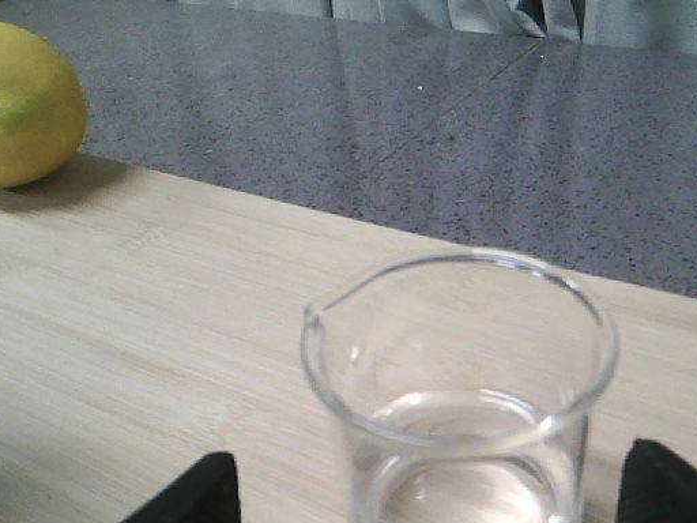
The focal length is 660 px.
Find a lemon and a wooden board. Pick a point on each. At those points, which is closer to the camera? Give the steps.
Lemon: pixel (38, 91), depth ≈ 25.9 cm
Wooden board: pixel (153, 292), depth ≈ 22.7 cm
Compare the depths: 22.7 < 25.9
Closer to the camera: wooden board
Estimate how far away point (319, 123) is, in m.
0.397
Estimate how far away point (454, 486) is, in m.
0.151
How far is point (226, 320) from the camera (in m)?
0.211
